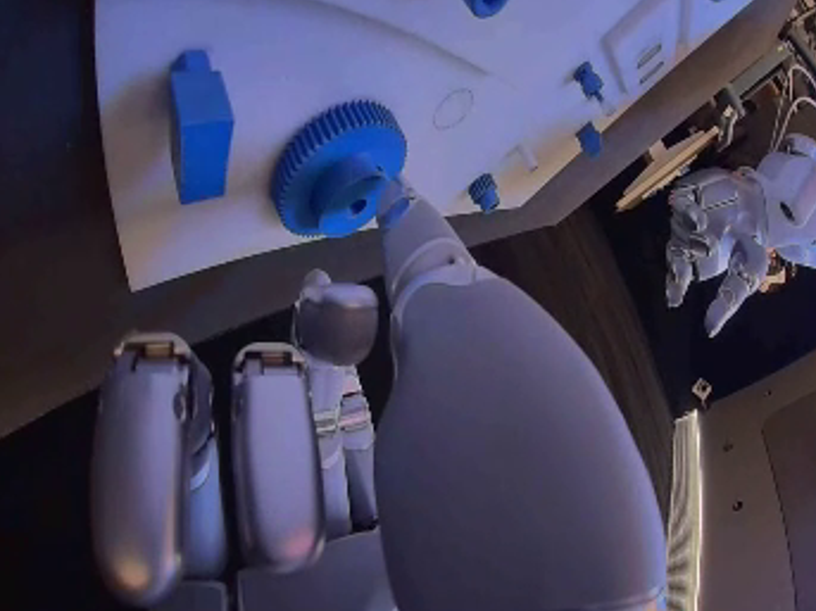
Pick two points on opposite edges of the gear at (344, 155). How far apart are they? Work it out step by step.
Real size: about 5.4 cm
Endpoints: (297, 233), (377, 103)
Size in pixels = sqrt((377 - 297)^2 + (233 - 103)^2) = 153 px
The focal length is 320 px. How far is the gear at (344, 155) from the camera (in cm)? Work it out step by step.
Distance = focal length * real size / size in pixels = 320 * 5.4 / 153 = 11.3 cm
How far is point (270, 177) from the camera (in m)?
0.115
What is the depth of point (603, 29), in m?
0.124
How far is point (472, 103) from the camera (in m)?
0.141
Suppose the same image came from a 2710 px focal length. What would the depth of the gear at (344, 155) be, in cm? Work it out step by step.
Distance = focal length * real size / size in pixels = 2710 * 5.4 / 153 = 95.6 cm
